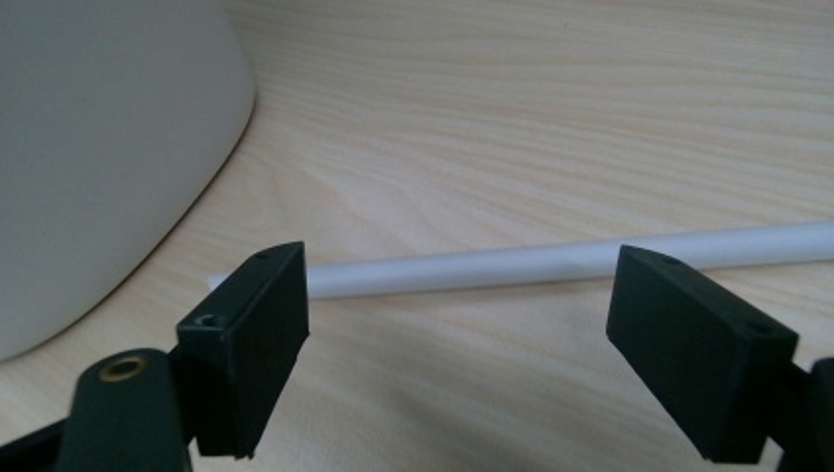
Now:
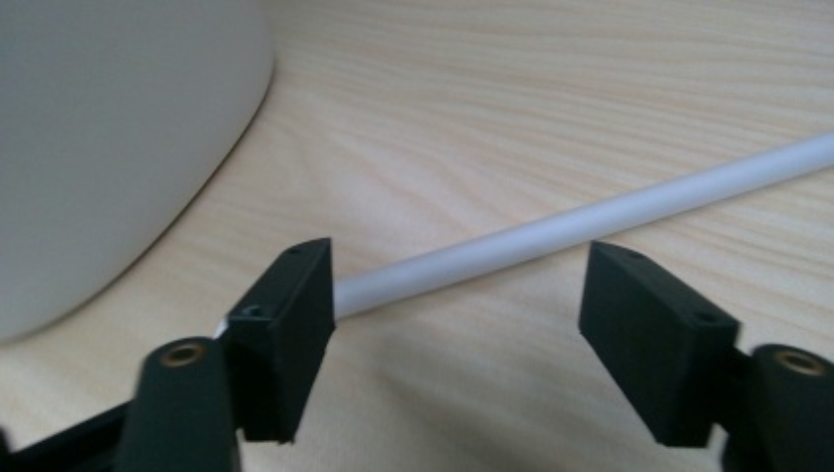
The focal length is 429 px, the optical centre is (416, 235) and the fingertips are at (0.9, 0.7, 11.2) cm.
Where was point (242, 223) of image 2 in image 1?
[216, 250]
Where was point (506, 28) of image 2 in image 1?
[476, 58]
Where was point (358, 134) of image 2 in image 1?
[329, 165]
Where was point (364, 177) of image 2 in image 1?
[331, 207]
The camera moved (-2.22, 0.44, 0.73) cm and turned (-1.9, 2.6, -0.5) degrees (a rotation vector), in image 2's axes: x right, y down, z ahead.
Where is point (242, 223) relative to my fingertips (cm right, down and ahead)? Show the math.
In image 1: (216, 250)
Lens distortion: small
Without the rotation = (216, 250) rotated by (1.9, -2.6, 0.5) degrees = (192, 234)
Parallax in x = 192 − 242 = -50 px
Pixels from centre = 192 − 416 = -224 px
Depth = (focal length × move right − pixels from centre × move ahead) / parallax = (429 × (-2.22) − (-224) × 0.73) / (-50) = (-952.38 − (-163.52)) / (-50) = -788.86 / (-50) = 15.8 cm
Right of the camera = (x − centre x) × depth / focal length = (242 − 416) × 15.8 / 429 = -6.4 cm
Down from the camera = (y − centre y) × depth / focal length = (223 − 235) × 15.8 / 429 = -0.4 cm
From the fingertips = (right, down, depth) − fingertips = (-6.4, -0.4, 15.8) − (0.9, 0.7, 11.2) = (-7.3, -1.1, 4.6) cm
Between the fingers? no
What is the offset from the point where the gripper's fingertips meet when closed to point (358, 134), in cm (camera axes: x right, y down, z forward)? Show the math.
In image 1: (329, 165)
Lens distortion: small
Without the rotation = (329, 165) rotated by (1.9, -2.6, 0.5) degrees = (309, 149)
Parallax in x = 309 − 358 = -49 px
Pixels from centre = 309 − 416 = -107 px
Depth = (focal length × move right − pixels from centre × move ahead) / parallax = (429 × (-2.22) − (-107) × 0.73) / (-49) = (-952.38 − (-78.11)) / (-49) = -874.27 / (-49) = 17.8 cm
Right of the camera = (x − centre x) × depth / focal length = (358 − 416) × 17.8 / 429 = -2.4 cm
Down from the camera = (y − centre y) × depth / focal length = (134 − 235) × 17.8 / 429 = -4.2 cm
From the fingertips = (right, down, depth) − fingertips = (-2.4, -4.2, 17.8) − (0.9, 0.7, 11.2) = (-3.3, -4.9, 6.6) cm
Between the fingers? no
